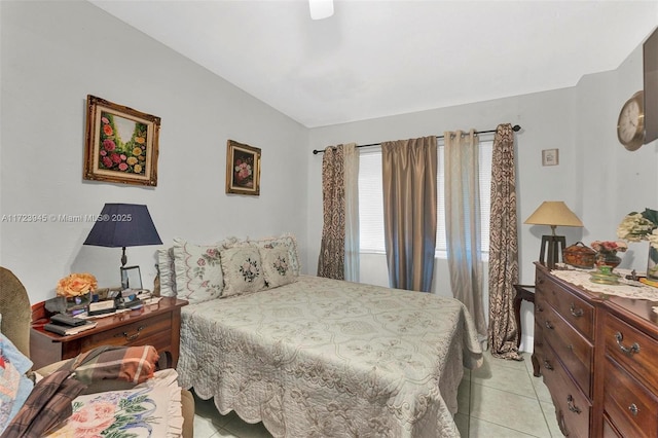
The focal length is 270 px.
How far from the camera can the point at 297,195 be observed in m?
3.69

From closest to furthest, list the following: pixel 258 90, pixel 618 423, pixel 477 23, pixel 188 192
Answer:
pixel 618 423 → pixel 477 23 → pixel 188 192 → pixel 258 90

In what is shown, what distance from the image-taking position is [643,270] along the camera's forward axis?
1.83 meters

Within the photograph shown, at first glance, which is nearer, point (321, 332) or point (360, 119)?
point (321, 332)

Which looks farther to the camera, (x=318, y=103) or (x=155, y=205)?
(x=318, y=103)

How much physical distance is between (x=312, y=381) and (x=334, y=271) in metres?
2.23

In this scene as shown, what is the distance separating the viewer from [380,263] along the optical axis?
3439 millimetres

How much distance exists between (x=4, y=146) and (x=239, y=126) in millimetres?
1693

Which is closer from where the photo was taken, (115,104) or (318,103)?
(115,104)

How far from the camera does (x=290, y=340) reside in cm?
147

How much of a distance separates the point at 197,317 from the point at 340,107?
2.60m

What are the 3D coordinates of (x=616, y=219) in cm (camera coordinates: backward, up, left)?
(-215, 0, -225)

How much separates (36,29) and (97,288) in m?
1.49

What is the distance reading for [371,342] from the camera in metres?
1.43

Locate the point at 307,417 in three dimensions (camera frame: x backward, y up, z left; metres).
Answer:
(-1.34, -0.98, 0.10)

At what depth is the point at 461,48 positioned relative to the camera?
2.08 m

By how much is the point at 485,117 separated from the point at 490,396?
103 inches

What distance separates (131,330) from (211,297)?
631 mm

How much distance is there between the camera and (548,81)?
2.55m

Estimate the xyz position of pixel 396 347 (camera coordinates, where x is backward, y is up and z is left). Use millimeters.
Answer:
(-1374, -641, -337)

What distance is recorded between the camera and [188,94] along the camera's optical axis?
91.4 inches

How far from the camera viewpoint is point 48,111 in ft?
5.08

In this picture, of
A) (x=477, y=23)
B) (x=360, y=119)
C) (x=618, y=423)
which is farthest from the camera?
(x=360, y=119)
